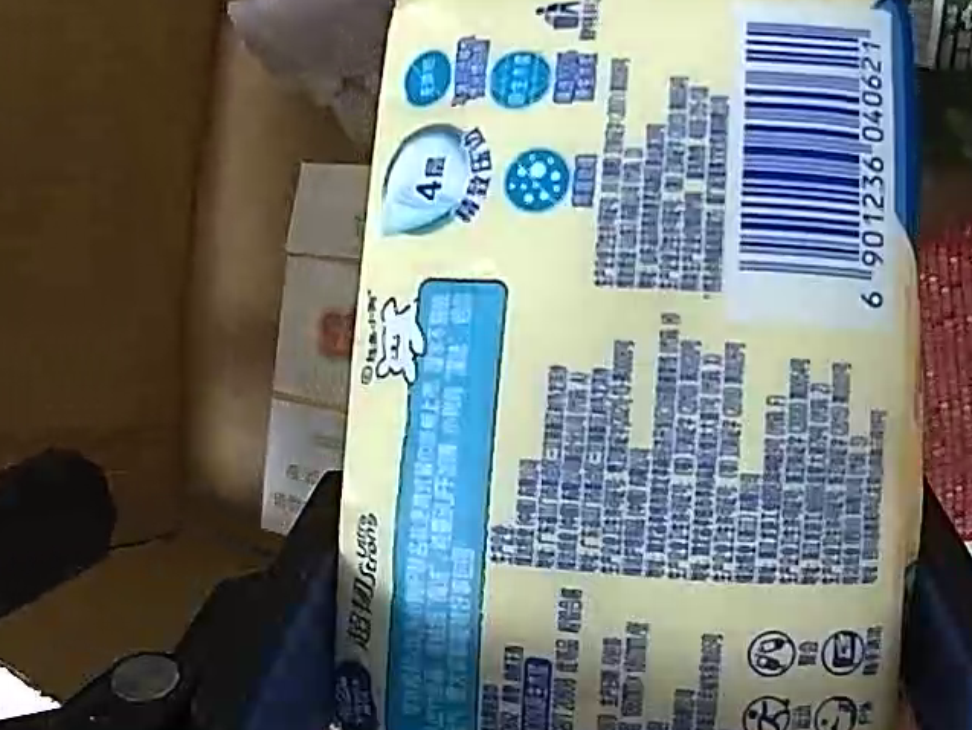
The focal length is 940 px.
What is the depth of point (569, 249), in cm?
9.9
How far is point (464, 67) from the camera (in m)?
0.10
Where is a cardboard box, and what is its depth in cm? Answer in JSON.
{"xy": [64, 67], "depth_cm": 23.6}
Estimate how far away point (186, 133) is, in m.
0.28
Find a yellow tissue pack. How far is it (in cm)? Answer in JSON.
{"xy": [629, 403], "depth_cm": 9.5}
